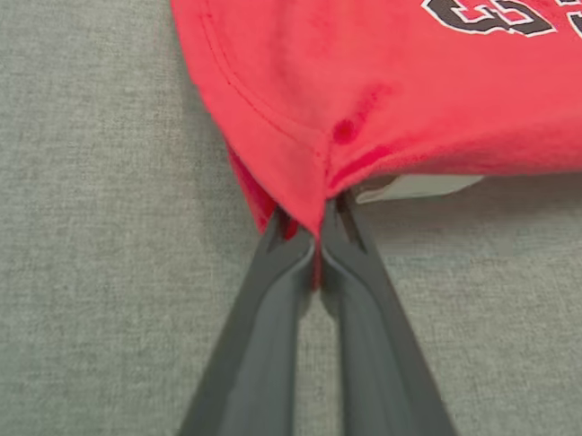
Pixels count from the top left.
Input: Which is further off, the spot at pixel (380, 34) or the spot at pixel (151, 342)? Reply in plain English.
Output: Comparing how far the spot at pixel (380, 34) and the spot at pixel (151, 342) are from the camera, the farther is the spot at pixel (380, 34).
Input: How far into the scene is the spot at pixel (470, 48), counting from the camera? No need to be exact. Reply in plain English.
Output: The estimated depth of the spot at pixel (470, 48) from the camera is 8 inches.
Input: Where along the depth axis is the spot at pixel (21, 110), counting from the camera? No need to be exact. Reply in plain English.
Output: From where the picture was taken, the spot at pixel (21, 110) is about 6 inches away.
Input: How much farther away does the spot at pixel (67, 166) sit than the spot at pixel (95, 405)? No need to be exact. Reply in plain English.
Output: The range offset of the spot at pixel (67, 166) beyond the spot at pixel (95, 405) is 1 inch.
Input: Quick check: how far is the spot at pixel (151, 342) from the spot at pixel (380, 34)? No need to be exact. Reply in plain English.
Output: The Euclidean distance from the spot at pixel (151, 342) to the spot at pixel (380, 34) measures 6 inches.
Input: Give me the range from the camera to the spot at pixel (89, 254). No need to be exact. Reply in plain English.
Output: The z-distance from the camera to the spot at pixel (89, 254) is 5 inches.
Input: Find the real distance, not the image one, between the spot at pixel (470, 48) and the spot at pixel (67, 166). No need to be exact. Reply in plain English.
Output: The distance of the spot at pixel (470, 48) from the spot at pixel (67, 166) is about 7 inches.
